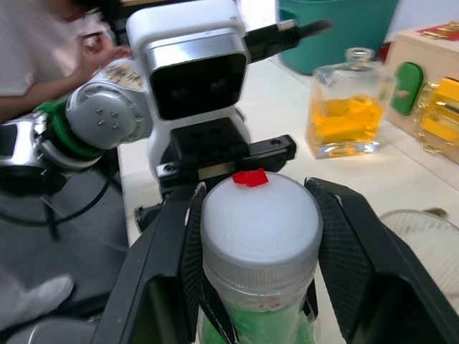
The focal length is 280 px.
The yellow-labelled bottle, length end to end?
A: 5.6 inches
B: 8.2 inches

A

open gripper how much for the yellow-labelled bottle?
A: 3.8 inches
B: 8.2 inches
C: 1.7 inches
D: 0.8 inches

A

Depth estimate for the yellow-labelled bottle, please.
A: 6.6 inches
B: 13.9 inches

B

